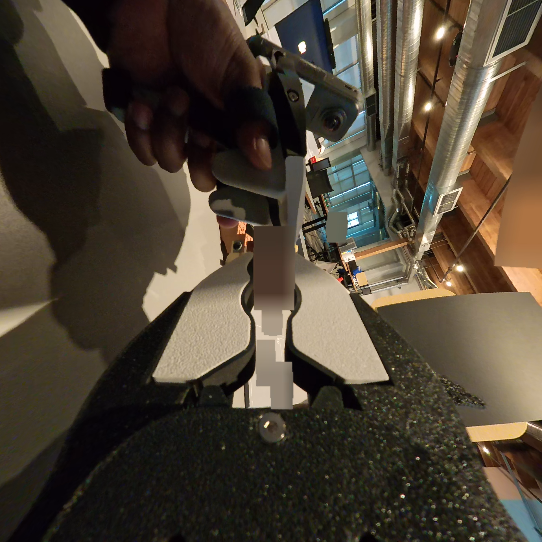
> Q: distance between the surface at (487, 140) and the surface at (181, 360)? Reply in plain English.
Around 4.86m, point to point.
> Need the farther of the surface at (181, 360) and the surface at (470, 45) from the camera. Reply in plain English.
The surface at (470, 45) is deeper.
> How much distance separates the camera from the surface at (487, 140)? Reply in plain English.
Somewhere near 3.26m.
> i need the depth for the surface at (466, 79)
Reply in plain English.
2.39m.
> what is distance of the surface at (468, 205) to the camera
Reply in plain English.
Around 4.17m.
> Say the depth of the surface at (401, 309). Reply in plain English.
The surface at (401, 309) sits about 0.62m away.
